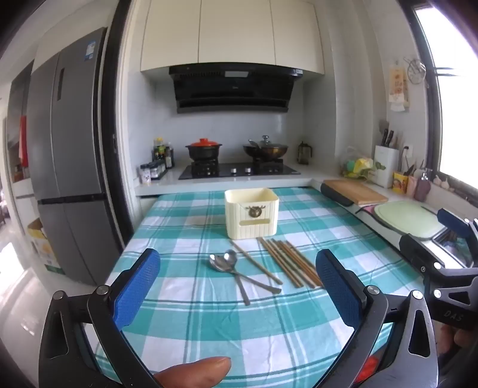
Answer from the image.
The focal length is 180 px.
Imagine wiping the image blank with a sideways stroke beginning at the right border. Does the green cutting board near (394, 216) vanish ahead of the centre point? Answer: Yes
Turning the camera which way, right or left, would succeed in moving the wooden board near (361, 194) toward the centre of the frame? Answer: Right
